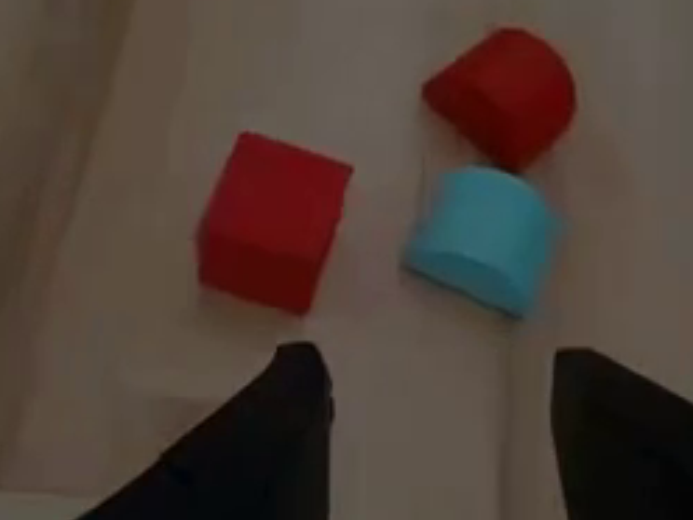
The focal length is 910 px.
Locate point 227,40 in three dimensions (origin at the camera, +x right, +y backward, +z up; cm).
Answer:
(-3.6, -27.8, 6.8)

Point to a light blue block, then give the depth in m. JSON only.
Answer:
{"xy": [482, 241], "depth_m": 0.233}

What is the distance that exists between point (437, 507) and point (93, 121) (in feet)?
0.463

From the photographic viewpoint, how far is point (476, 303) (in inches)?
9.64

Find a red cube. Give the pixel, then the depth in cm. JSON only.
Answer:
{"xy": [275, 216], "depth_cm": 21.5}

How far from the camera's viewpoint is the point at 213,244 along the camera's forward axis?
217 millimetres

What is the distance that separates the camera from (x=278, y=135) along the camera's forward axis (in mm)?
263

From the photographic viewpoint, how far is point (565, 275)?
253 mm

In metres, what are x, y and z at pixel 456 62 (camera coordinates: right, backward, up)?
(0.033, -0.267, 0.059)

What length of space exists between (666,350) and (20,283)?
171mm

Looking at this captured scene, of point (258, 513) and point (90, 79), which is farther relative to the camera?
point (90, 79)

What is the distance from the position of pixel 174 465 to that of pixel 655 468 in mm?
41

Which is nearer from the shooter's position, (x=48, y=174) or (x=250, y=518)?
(x=250, y=518)

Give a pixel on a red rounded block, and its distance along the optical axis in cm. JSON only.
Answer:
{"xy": [504, 90], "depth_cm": 25.6}

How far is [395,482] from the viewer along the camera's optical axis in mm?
218

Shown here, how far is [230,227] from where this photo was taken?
8.34 inches

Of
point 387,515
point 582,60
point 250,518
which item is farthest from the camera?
point 582,60

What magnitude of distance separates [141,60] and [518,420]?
151 mm

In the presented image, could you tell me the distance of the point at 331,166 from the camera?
22.3cm

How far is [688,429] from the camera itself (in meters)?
0.082
